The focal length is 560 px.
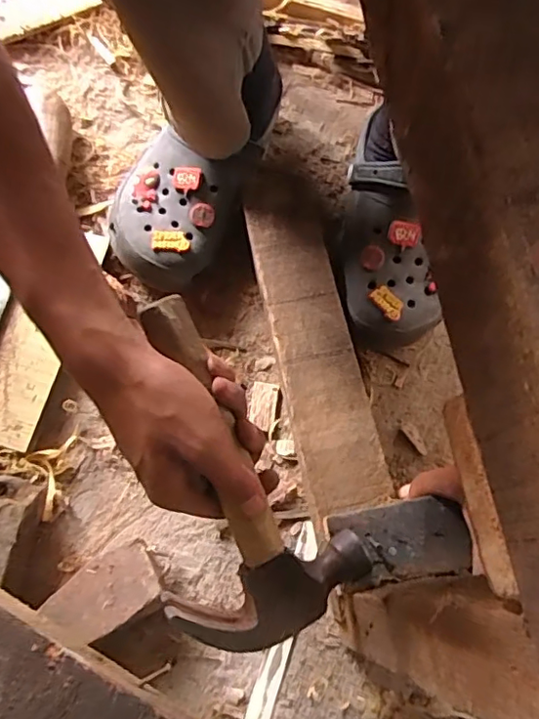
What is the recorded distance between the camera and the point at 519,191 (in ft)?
0.411

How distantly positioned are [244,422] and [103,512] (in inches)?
7.10

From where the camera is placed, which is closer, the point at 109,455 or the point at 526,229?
the point at 526,229

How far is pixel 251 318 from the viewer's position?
51.8 centimetres

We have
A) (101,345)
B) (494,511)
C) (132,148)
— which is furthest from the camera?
(132,148)

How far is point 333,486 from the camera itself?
425mm

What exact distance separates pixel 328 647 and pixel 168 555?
5.52 inches

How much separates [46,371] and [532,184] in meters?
0.427

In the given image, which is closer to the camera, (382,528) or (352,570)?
(352,570)

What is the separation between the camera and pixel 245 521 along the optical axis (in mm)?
327

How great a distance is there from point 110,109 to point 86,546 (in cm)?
44.3

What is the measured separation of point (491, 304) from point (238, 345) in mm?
385

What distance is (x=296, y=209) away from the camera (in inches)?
19.82

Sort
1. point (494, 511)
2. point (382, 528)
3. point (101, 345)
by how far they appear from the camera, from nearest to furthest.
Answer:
1. point (494, 511)
2. point (101, 345)
3. point (382, 528)

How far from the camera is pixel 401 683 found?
16.45 inches

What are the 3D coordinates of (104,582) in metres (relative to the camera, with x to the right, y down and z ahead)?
(-0.117, 0.158, 0.399)

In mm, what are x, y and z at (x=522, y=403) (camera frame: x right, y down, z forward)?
(55, 10, 122)

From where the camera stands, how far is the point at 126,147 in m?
0.583

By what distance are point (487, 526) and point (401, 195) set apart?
37.8 centimetres

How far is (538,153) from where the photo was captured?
128 millimetres

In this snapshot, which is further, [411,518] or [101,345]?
[411,518]

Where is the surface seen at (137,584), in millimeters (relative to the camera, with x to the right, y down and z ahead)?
(-94, 159, 398)

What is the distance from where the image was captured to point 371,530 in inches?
15.61
